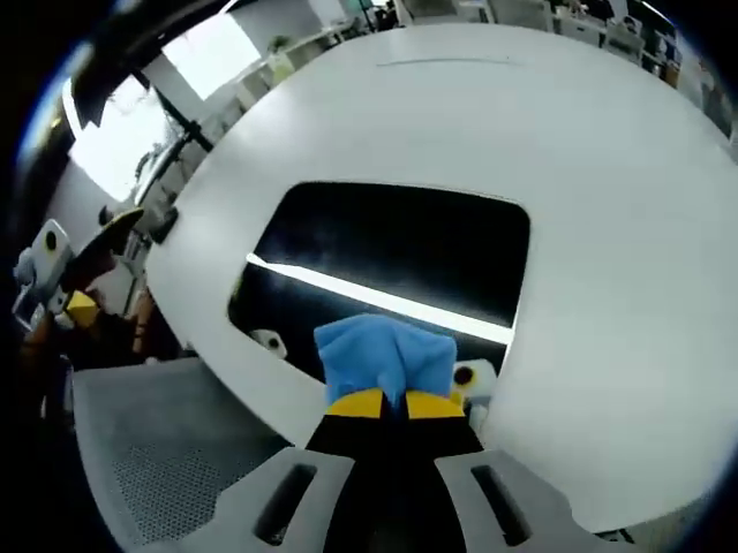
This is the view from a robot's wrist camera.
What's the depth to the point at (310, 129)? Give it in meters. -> Around 0.296 meters.
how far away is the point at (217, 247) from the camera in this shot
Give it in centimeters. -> 25.6 centimeters or so.
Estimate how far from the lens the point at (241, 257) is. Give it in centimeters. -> Maybe 22.7 centimeters.
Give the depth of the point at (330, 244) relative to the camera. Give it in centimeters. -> I'd say 18.4 centimeters.
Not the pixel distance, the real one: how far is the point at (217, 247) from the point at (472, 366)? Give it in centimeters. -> About 30.3 centimeters apart.
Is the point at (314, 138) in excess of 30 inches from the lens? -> No
